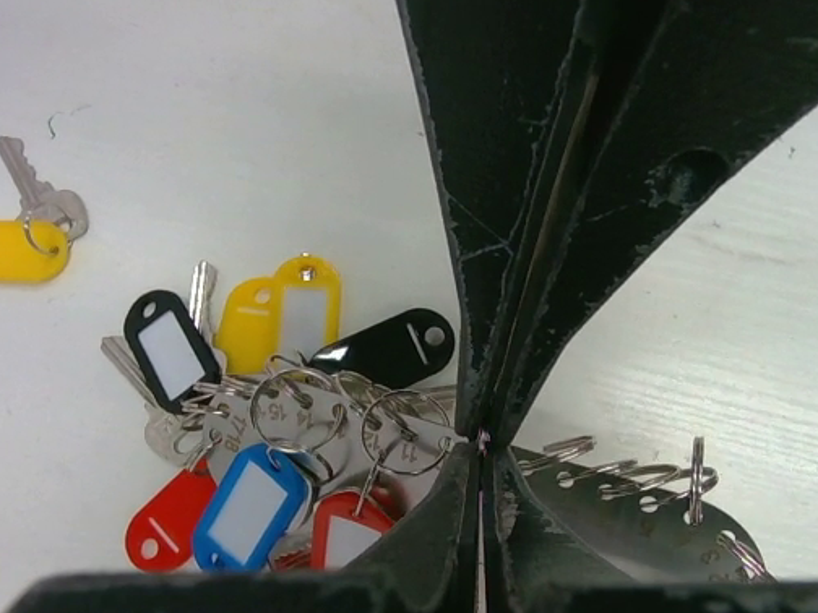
If the camera pans steadily, which direction, left or right, keeps the black tag near (174, 357) in view the longest?
[A] left [B] right

[A]

If a finger tracing straight across the picture must touch the red tag near (343, 532) before the black tag near (174, 357), does it start from the left or right?
[A] left [B] right

[B]

Seen from the camera, does reaching the red tag near (343, 532) from its left put the hand between the red-tagged key near (159, 532) and the red tag near (343, 532)?
[A] no [B] yes

[B]

Relative to the red-tagged key near (159, 532), does the gripper go away from or toward it when sliding slightly left in the camera's view?
[A] away from [B] toward

[B]

